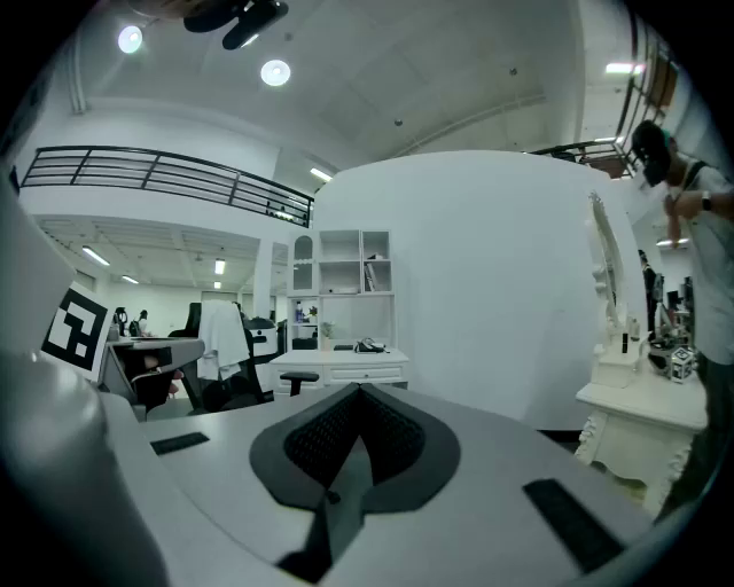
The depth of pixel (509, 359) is 105 centimeters.
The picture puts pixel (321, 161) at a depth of 362 centimeters.
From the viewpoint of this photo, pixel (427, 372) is 150 centimeters away.
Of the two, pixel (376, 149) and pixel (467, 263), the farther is pixel (376, 149).
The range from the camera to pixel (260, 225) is 254 centimeters.
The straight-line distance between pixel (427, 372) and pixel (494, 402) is 65 centimeters.
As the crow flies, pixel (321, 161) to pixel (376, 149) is 172 centimeters.
